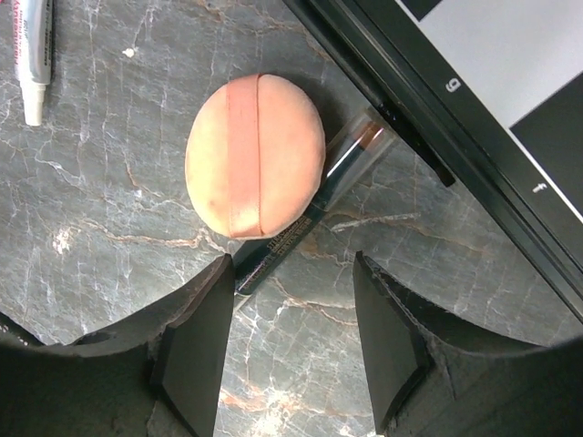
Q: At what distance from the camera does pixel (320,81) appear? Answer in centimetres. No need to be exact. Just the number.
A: 14
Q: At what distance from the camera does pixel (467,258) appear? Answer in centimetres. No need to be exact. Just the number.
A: 15
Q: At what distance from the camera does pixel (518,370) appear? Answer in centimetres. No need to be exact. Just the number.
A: 4
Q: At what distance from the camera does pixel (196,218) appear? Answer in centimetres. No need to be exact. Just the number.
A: 17
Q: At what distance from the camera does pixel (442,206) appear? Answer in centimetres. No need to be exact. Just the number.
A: 15
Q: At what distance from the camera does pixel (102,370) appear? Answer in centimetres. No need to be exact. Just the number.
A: 5
